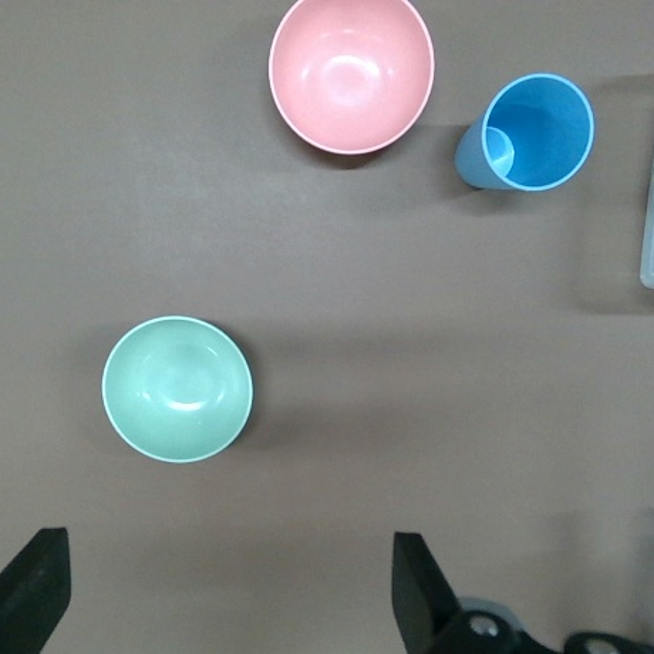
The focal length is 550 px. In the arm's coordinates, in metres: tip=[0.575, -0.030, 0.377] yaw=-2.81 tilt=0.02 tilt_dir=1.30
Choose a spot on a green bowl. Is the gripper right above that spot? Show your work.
Green bowl: pixel (175, 380)
Going straight down, the gripper lands at: (262, 352)
Offset right in the image ≈ -0.085 m
Offset up in the image ≈ -0.026 m
Image right, in the arm's axes = (cos(yaw), sin(yaw)) = (cos(-2.81), sin(-2.81)) = (-0.946, -0.326)
Image up, in the arm's axes = (-sin(yaw), cos(yaw)) = (0.326, -0.946)
Move = offset right · image right + offset up · image up = -0.085 · (-0.946, -0.326) + (-0.026) · (0.326, -0.946) = (0.072, 0.052) m
New position = tip + move = (0.575, -0.030) + (0.072, 0.052) = (0.647, 0.022) m
Distance to move = √(0.072² + 0.052²) = 0.089 m
Lined up (within 0.02 m)? 0.089 ≥ 0.02, so no
